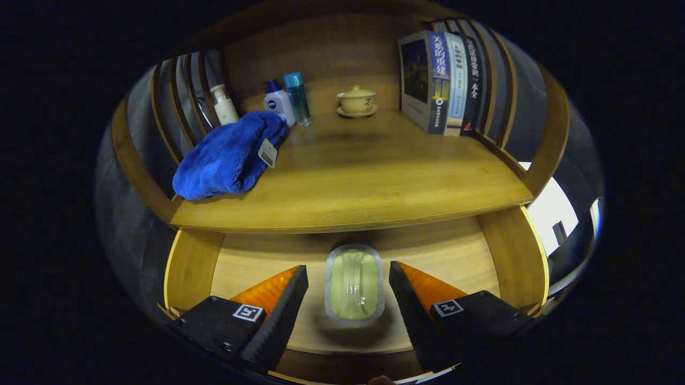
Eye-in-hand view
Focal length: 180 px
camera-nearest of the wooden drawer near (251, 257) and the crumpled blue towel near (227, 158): the crumpled blue towel
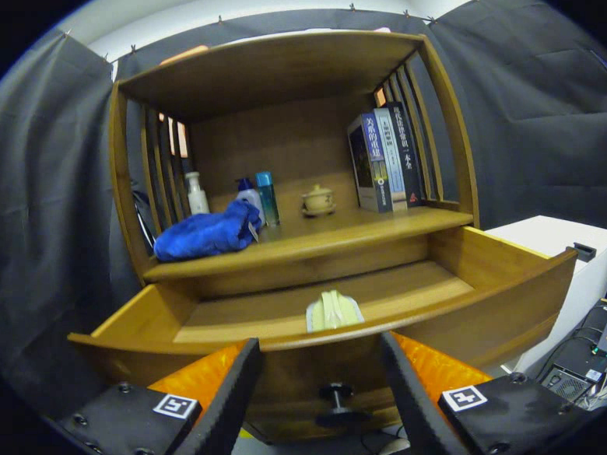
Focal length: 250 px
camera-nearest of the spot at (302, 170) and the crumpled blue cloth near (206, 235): the crumpled blue cloth near (206, 235)
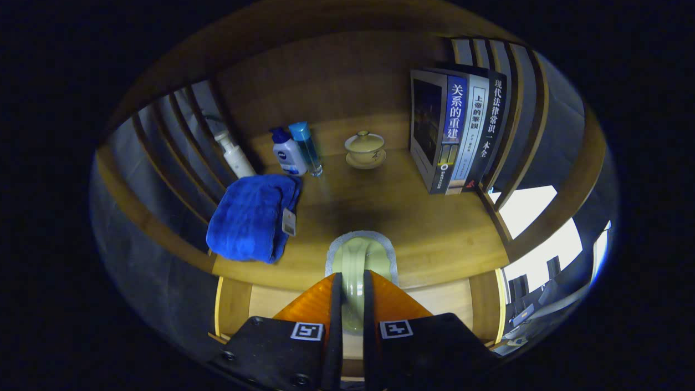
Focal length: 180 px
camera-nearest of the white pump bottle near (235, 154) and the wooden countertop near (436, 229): the wooden countertop
